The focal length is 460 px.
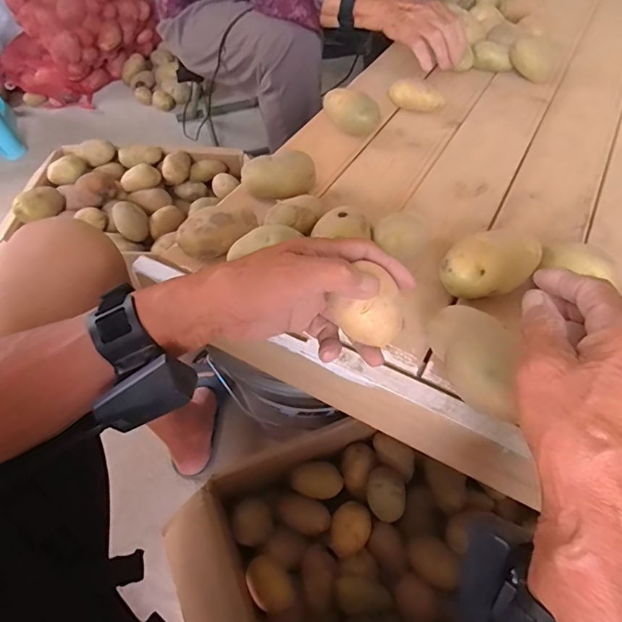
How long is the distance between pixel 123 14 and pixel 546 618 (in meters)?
1.69

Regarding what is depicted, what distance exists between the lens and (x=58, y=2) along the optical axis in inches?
49.74

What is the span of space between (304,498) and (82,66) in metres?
1.43

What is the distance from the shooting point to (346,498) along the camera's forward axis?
653 millimetres

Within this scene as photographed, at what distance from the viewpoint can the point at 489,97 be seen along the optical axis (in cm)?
71.7

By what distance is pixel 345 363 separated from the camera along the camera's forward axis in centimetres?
41.6

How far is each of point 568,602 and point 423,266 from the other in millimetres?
326

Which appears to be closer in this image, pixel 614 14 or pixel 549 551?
pixel 549 551

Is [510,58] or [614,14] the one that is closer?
[510,58]

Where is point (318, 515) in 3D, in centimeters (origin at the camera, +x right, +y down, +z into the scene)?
(1.0, 28.3, 63.8)

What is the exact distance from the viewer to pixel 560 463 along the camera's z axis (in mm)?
230

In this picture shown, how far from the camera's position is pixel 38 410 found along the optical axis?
325 mm

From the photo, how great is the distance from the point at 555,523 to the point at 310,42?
779mm

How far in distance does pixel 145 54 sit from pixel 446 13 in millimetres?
1248

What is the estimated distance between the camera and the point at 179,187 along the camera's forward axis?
2.920 ft

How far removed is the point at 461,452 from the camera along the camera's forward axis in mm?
421

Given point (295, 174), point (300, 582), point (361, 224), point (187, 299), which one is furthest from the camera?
point (300, 582)

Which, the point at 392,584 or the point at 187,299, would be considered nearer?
the point at 187,299

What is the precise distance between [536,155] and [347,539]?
57.1 cm

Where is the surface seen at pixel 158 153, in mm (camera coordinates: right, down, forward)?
(-300, -308, 878)

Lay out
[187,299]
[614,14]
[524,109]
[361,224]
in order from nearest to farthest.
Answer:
[187,299] → [361,224] → [524,109] → [614,14]

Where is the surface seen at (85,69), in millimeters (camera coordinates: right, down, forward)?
(-705, -752, 1383)

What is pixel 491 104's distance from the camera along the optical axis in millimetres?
708
